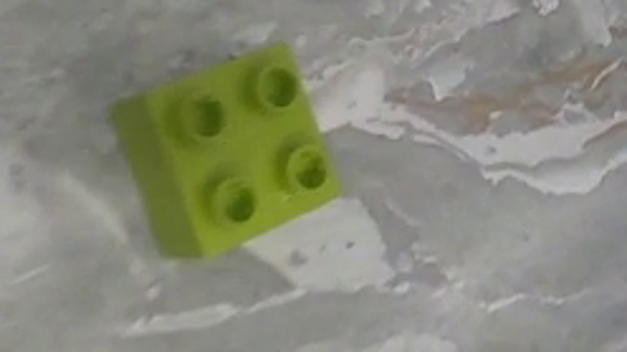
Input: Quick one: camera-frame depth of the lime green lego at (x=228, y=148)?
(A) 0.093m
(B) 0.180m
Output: (B) 0.180m
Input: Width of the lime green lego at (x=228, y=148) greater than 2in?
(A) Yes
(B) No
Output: (B) No
